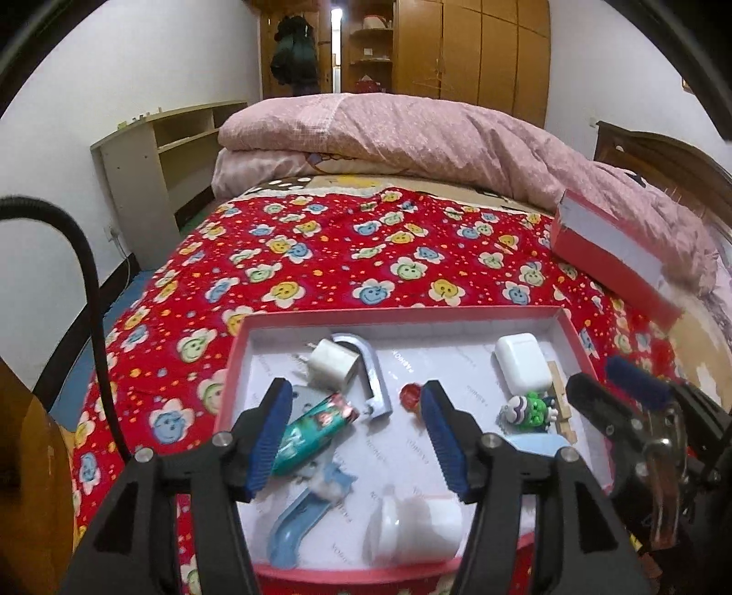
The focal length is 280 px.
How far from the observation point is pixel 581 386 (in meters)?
0.102

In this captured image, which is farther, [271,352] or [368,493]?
[271,352]

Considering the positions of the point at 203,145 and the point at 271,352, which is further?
the point at 203,145

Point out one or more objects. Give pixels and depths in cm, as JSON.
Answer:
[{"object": "blurred white cup", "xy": [414, 526], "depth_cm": 10.5}]

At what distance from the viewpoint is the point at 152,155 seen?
2.583 ft

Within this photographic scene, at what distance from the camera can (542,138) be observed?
537mm

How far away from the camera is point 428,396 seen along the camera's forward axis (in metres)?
0.109

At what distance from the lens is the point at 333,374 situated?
181 millimetres

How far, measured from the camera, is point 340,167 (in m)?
0.605

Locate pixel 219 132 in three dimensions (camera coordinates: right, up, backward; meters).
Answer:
(-0.362, 0.487, -0.576)

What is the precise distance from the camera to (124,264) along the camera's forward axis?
41.48 inches

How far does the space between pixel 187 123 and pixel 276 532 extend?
1.702 metres

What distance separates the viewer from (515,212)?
1.566 ft

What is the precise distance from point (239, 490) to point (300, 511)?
101mm

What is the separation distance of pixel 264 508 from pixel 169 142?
1.579 meters

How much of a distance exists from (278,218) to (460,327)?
12.54 inches

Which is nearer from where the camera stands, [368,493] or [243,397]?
[368,493]

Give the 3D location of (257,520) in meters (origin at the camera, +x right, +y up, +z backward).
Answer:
(-0.061, -0.130, -0.133)
